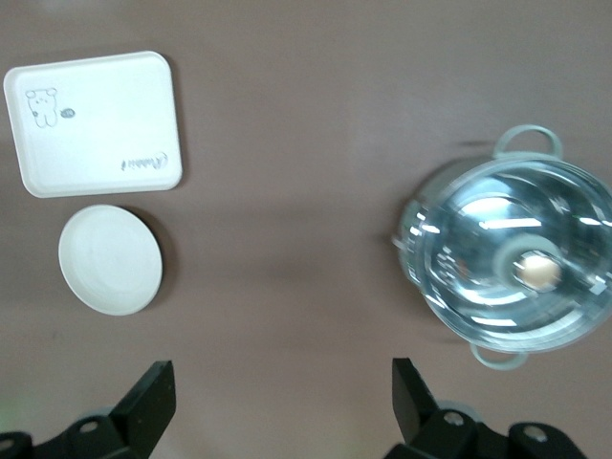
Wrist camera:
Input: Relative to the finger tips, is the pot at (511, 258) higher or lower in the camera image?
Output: higher
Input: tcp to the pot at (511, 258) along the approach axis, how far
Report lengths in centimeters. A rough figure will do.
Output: around 24cm
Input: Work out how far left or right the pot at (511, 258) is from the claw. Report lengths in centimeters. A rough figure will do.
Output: right by 24cm
